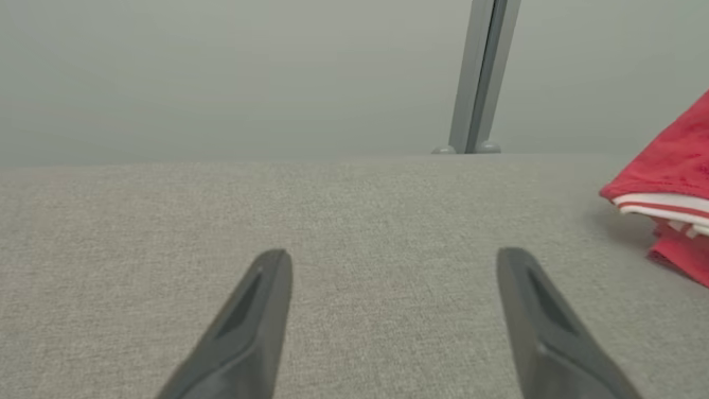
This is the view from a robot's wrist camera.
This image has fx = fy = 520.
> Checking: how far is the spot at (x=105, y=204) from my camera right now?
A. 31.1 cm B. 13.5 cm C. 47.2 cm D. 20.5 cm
A
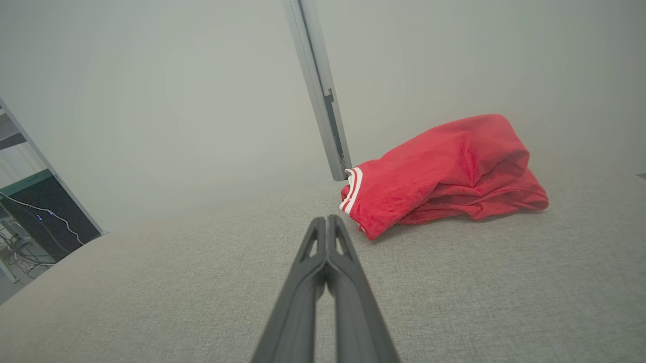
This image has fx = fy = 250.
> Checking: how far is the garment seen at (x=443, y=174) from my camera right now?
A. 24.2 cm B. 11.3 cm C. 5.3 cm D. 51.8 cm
A
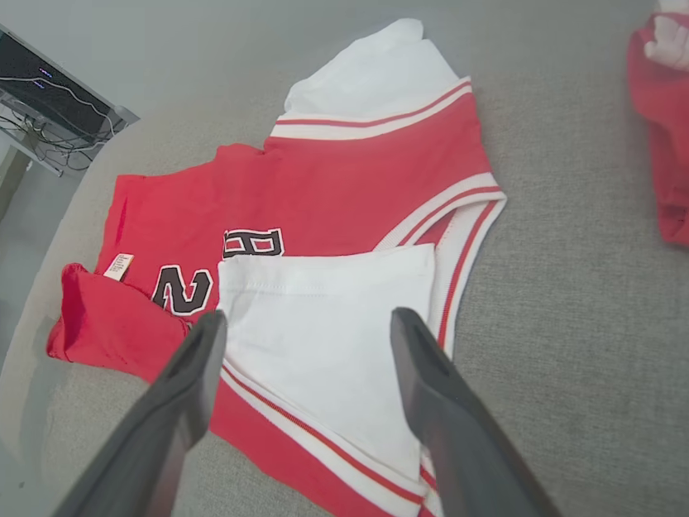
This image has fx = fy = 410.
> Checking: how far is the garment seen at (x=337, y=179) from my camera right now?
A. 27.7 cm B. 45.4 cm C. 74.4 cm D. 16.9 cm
A
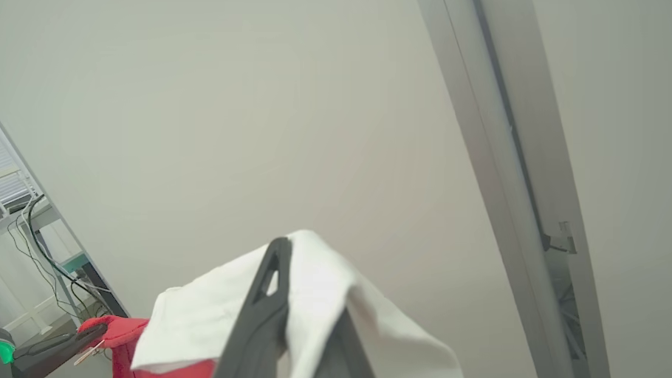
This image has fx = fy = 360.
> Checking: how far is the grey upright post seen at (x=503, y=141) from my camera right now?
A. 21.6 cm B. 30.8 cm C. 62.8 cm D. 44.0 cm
B
